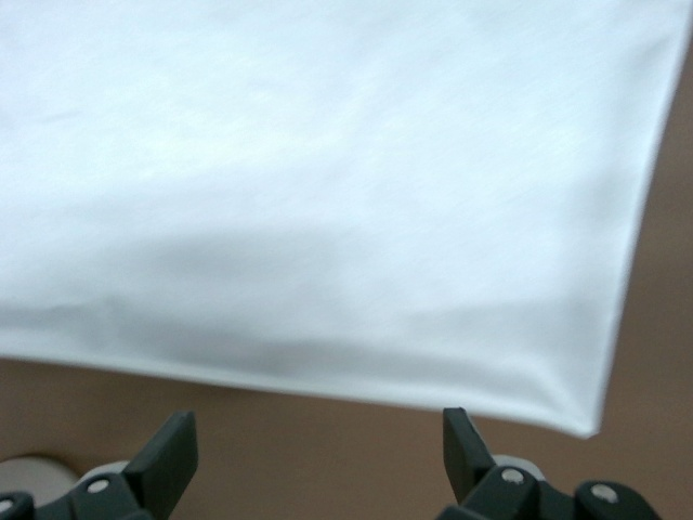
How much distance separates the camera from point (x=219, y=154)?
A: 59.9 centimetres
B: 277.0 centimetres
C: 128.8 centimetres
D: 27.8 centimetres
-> D: 27.8 centimetres
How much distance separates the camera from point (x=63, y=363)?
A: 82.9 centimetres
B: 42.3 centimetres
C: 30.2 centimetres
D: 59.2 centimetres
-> C: 30.2 centimetres
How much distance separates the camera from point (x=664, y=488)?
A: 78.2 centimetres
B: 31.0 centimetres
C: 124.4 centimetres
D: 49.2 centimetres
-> B: 31.0 centimetres
